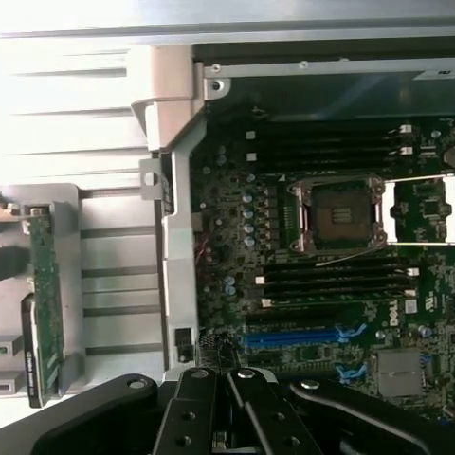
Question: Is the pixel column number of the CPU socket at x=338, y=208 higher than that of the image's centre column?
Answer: yes

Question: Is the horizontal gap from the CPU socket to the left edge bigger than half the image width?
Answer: yes

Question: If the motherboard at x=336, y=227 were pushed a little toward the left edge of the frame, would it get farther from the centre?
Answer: no

